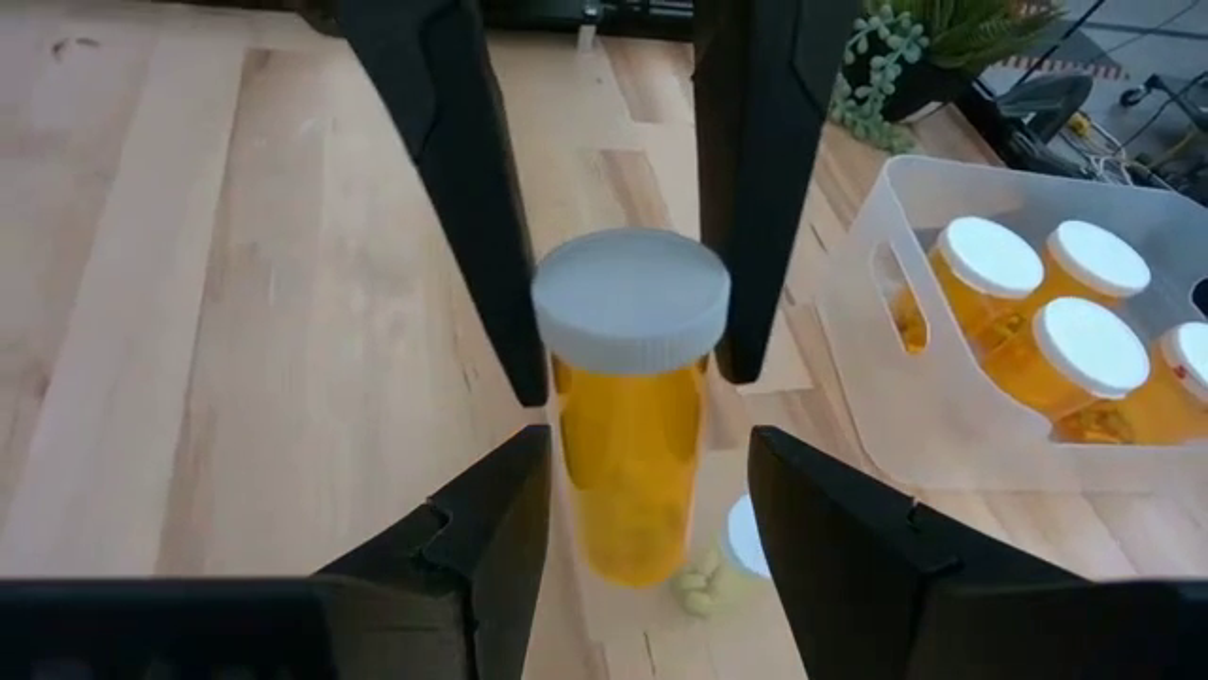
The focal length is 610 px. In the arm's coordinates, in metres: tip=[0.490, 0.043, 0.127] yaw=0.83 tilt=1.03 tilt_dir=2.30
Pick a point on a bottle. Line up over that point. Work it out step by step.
Bottle: at (629, 425)
Spot straight below the gripper: (660, 444)
Gap right in the picture: about -0.012 m
Gap up in the picture: about -0.012 m (measured in the arm's xy plane; from this camera angle, the point appears above the landing spot)
Picture right, in the arm's axes = (cos(yaw), sin(yaw)) = (cos(0.83), sin(0.83)) = (0.675, 0.738)
Picture up, in the arm's axes = (-sin(yaw), cos(yaw)) = (-0.738, 0.675)
Move = gap right * picture right + gap up * picture up = -0.012 * (0.675, 0.738) + (-0.012) * (-0.738, 0.675) = (0.001, -0.017) m
New position = tip + move = (0.490, 0.043) + (0.001, -0.017) = (0.491, 0.026) m
Distance to move = sqrt(0.001^2 + (-0.017)^2) = 0.017 m
Lined up before the move (within 0.02 m)? 0.017 < 0.02, so yes
